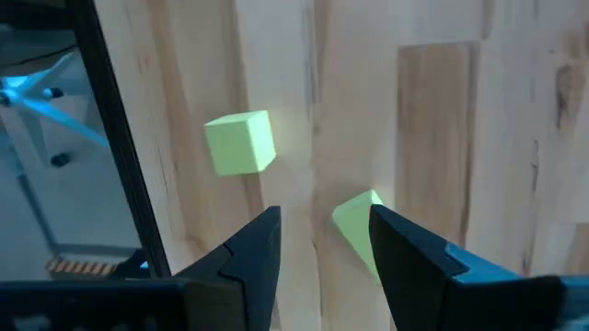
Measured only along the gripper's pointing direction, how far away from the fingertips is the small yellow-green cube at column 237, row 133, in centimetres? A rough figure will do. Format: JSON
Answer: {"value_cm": 6}
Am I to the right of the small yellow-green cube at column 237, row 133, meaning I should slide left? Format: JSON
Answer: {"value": true}
